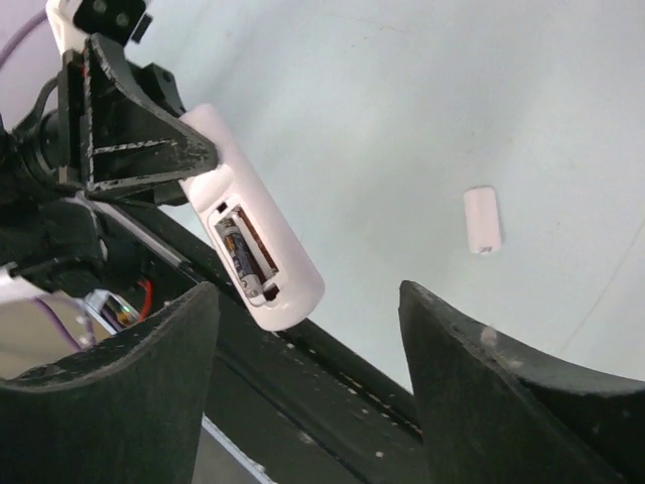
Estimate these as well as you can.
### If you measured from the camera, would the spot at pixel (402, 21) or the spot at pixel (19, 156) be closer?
Going with the spot at pixel (19, 156).

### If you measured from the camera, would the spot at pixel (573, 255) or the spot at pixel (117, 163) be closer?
Going with the spot at pixel (117, 163).

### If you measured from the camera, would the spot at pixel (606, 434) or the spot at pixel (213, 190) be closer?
Going with the spot at pixel (606, 434).

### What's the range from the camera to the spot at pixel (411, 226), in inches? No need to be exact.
The camera is 17 inches from the spot at pixel (411, 226).

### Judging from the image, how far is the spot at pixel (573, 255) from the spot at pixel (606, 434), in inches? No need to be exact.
It comes to 14 inches.

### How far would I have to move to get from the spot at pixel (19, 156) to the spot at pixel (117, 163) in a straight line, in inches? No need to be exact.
It comes to 4 inches.

